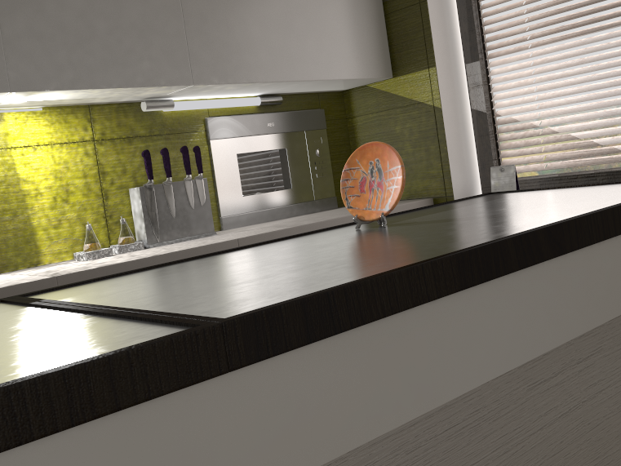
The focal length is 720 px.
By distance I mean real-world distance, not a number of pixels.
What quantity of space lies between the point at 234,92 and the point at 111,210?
0.69 meters

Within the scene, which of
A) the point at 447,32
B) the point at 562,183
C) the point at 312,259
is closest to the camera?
the point at 312,259

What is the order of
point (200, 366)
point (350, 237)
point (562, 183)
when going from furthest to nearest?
point (562, 183) → point (350, 237) → point (200, 366)

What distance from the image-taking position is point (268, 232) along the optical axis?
2.54 meters

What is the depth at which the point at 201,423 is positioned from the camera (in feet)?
2.44

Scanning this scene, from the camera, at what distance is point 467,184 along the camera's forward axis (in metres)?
3.16

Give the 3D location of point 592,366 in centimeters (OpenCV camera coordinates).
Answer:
(63, 30, 168)

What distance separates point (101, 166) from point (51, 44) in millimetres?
566

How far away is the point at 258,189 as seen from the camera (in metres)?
3.08

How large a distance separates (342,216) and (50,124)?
1123 millimetres

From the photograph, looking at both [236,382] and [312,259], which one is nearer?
[236,382]

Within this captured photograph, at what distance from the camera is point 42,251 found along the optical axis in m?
2.46

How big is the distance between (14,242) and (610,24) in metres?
2.27

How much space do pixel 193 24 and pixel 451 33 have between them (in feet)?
3.93

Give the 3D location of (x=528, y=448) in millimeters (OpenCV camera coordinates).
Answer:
(437, 432, 1500)

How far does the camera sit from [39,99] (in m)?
2.28

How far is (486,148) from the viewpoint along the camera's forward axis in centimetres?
311

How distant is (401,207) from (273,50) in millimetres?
832

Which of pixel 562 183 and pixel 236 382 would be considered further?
pixel 562 183

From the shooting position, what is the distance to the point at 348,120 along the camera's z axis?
11.4 feet

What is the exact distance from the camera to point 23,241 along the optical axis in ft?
7.93

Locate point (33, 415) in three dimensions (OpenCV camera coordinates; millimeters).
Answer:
(-240, 158, 623)
